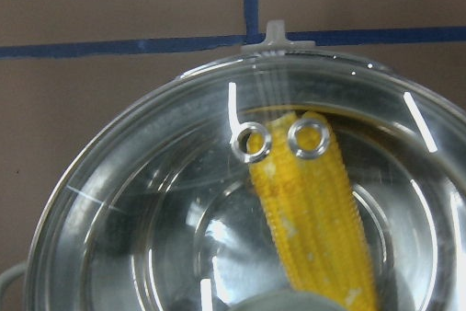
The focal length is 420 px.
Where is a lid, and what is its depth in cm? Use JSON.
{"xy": [305, 170], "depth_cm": 22.1}
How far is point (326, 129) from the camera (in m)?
0.22
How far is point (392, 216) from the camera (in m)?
0.27
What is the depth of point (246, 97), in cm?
20.3
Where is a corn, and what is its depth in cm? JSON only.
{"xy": [307, 201], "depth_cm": 22.4}
